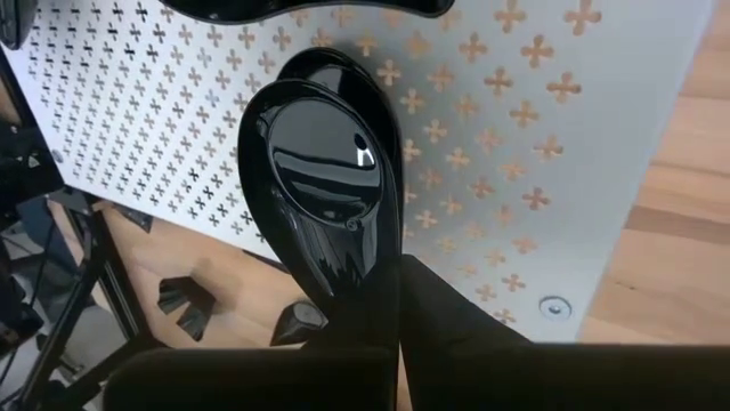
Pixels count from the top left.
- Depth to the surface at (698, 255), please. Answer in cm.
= 22
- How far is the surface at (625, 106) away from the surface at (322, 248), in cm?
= 10
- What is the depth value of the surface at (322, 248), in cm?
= 13
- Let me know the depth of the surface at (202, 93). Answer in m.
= 0.15
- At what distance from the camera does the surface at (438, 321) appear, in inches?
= 3
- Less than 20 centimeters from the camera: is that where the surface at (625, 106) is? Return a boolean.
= True
